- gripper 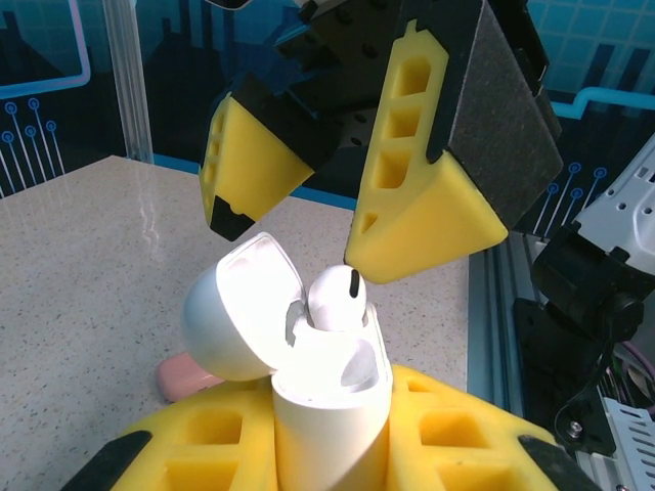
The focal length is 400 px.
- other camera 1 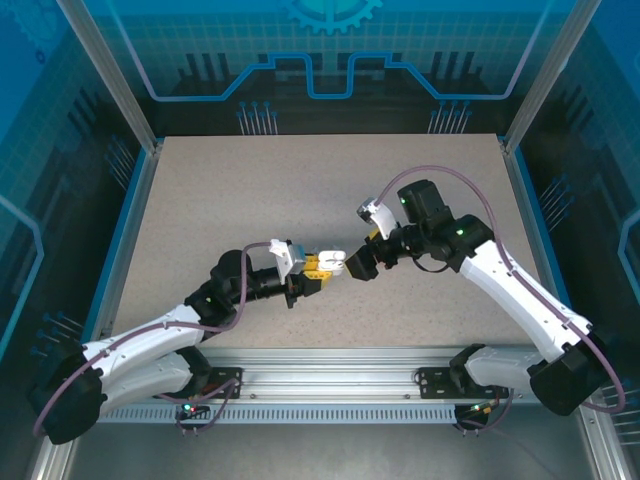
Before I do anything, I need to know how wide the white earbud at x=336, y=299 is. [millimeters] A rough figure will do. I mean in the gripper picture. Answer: 14 mm.
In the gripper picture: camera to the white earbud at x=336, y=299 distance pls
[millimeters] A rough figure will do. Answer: 95 mm.
